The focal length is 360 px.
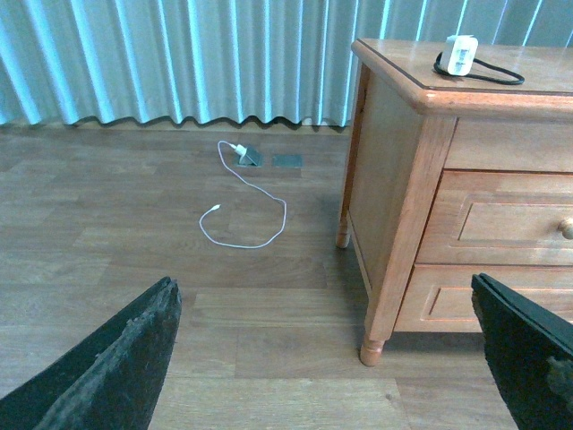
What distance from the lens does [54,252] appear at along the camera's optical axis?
947 millimetres

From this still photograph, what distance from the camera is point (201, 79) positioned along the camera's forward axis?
1.621 metres

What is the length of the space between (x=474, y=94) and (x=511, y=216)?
19.0 centimetres

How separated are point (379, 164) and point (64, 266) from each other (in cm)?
80.9

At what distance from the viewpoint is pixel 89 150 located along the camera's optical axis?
1539 mm

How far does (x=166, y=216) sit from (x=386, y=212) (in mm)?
766

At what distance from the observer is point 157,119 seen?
1751mm

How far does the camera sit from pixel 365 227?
2.301ft

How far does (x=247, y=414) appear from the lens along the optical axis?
591mm

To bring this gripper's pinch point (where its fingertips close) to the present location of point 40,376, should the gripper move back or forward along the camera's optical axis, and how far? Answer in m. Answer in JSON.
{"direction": "back", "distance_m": 0.039}

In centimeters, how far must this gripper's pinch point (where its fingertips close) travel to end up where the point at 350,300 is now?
74.3

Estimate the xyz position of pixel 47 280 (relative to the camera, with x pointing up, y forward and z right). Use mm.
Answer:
(-146, 855, -576)

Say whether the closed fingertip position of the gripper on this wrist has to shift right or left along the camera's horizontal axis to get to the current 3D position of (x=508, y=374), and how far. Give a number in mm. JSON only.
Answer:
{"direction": "right", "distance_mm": 43}

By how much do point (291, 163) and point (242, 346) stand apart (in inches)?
35.65

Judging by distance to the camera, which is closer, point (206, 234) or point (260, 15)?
point (206, 234)

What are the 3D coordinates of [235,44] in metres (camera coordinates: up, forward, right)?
(0.770, 1.554, -0.221)

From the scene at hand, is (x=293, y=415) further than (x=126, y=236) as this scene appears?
No

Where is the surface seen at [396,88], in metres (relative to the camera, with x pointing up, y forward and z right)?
(0.158, 0.426, 0.131)

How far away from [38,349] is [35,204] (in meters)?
0.637

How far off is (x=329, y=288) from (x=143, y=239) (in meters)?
0.534

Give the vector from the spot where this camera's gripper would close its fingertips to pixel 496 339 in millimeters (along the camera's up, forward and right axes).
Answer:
(-11, -14, 42)

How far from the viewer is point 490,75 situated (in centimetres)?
43.1

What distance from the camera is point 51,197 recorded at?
1186mm

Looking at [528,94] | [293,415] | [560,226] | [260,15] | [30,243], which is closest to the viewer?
[528,94]

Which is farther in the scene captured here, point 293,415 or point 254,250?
point 254,250

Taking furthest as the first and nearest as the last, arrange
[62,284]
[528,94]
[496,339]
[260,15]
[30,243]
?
[260,15] → [30,243] → [62,284] → [528,94] → [496,339]

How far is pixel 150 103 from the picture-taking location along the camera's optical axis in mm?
1696
